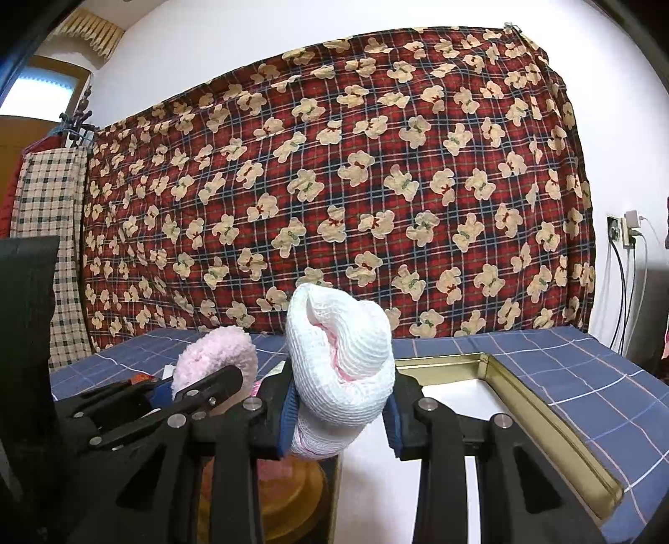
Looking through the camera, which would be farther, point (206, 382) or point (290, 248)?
point (290, 248)

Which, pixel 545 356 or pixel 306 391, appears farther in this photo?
pixel 545 356

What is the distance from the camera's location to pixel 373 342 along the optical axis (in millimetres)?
88

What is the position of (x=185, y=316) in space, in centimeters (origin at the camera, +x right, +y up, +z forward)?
(-43.3, -7.9, 63.8)

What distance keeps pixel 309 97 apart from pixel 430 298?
547 mm

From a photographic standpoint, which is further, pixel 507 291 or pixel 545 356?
pixel 507 291

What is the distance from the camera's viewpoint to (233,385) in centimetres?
14.5

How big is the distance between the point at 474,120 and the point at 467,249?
31.2 cm

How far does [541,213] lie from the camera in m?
0.446

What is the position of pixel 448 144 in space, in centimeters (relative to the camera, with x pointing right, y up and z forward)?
(24.1, 31.2, 45.9)

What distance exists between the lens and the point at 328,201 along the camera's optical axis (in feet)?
1.649

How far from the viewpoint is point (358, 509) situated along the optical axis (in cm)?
14.3

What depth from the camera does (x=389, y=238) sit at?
509 mm

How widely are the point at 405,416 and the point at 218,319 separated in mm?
621

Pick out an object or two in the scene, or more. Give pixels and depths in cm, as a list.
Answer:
- fluffy pink sock [218,356]: 14.6 cm
- open gold-rimmed tin box [527,402]: 19.5 cm

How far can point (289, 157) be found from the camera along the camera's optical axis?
50.0 cm

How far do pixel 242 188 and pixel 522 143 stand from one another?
2.188ft

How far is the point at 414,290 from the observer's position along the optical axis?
0.530 meters
